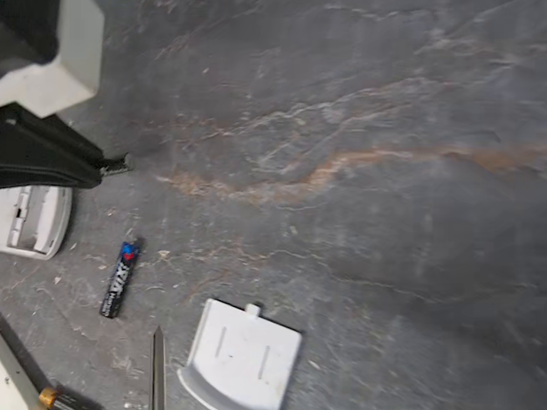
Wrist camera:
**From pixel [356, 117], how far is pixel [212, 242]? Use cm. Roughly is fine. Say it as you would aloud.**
Nine centimetres

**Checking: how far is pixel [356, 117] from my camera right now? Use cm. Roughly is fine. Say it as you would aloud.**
Twenty-one centimetres

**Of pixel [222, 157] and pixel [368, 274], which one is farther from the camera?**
Pixel [222, 157]

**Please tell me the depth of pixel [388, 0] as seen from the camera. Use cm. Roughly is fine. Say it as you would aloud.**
Twenty-two centimetres

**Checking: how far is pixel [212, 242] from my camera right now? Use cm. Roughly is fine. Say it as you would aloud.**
Twenty-two centimetres

